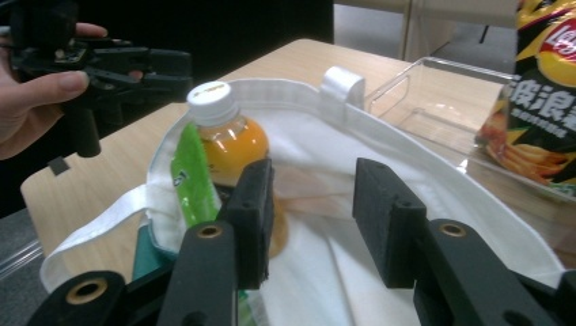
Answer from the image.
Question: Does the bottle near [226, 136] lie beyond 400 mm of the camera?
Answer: No

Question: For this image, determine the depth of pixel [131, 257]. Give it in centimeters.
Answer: Pixel [131, 257] sits about 30.8 cm away.

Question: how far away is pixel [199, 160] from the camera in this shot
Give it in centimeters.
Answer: Depth: 16.4 cm.

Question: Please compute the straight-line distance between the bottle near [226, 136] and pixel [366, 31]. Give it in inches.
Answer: Approximately 90.1 in.

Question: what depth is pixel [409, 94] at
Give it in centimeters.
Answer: Approximately 45.2 cm.

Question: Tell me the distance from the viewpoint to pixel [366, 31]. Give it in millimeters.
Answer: It's about 2178 mm away.

